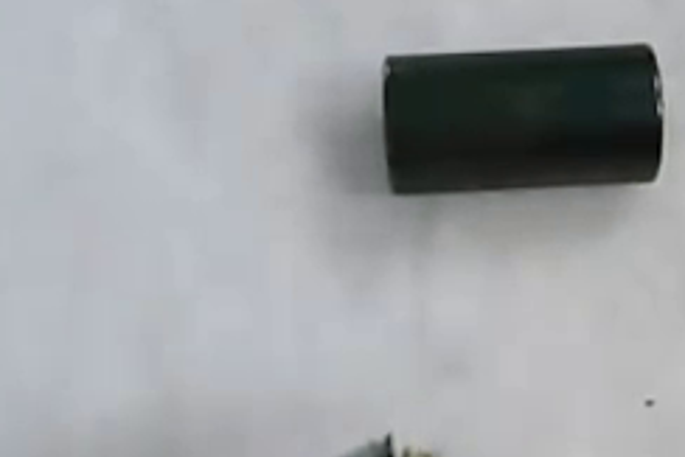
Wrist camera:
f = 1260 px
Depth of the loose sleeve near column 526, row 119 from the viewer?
Its depth is about 6.0 in.
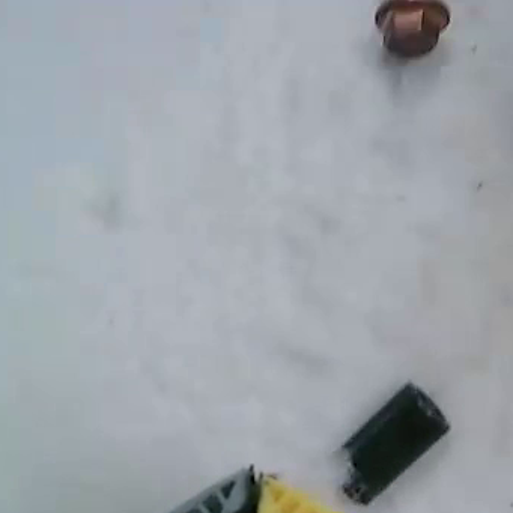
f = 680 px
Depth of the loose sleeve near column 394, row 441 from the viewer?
Its depth is about 7.4 in.
